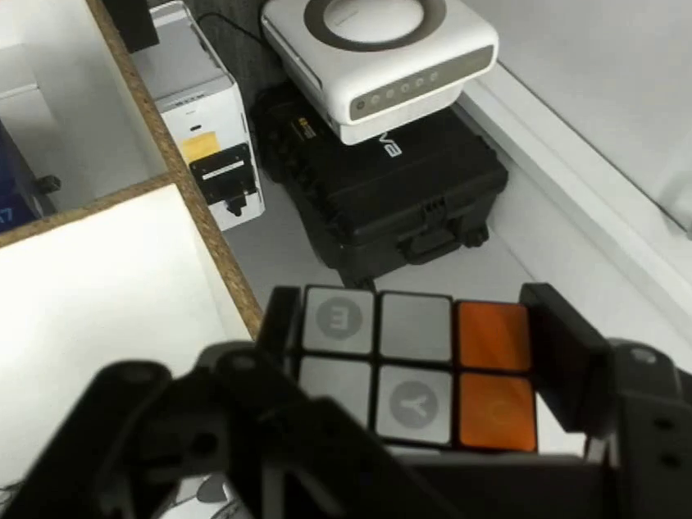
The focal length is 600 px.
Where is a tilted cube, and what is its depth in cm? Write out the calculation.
Pixel: (416, 370)
Edge pixels: (298, 362), (528, 379)
Span in pixels = √((528 - 298)² + (379 - 362)²) = 231 px
Actual span ≈ 5.8 cm
Distance = focal length × actual span / span in pixels = 600 × 5.8 / 231 = 15.1 cm
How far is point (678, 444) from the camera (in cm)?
8.9
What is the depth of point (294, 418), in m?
0.10
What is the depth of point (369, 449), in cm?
8.8
